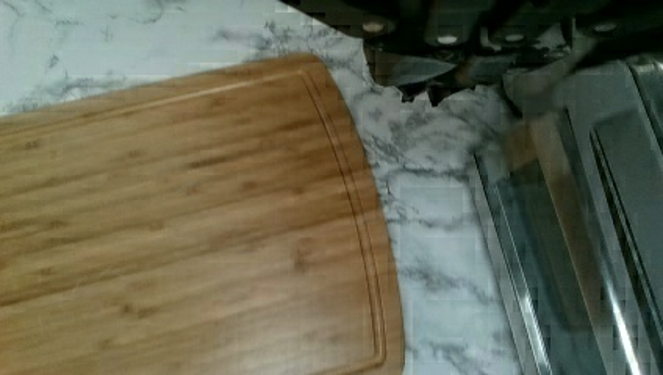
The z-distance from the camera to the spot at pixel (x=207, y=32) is 47 centimetres.
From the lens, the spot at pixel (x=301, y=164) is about 42 centimetres away.
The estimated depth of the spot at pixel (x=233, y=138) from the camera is 43 centimetres.
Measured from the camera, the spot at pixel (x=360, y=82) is 47 centimetres away.
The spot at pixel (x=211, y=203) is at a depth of 41 centimetres.
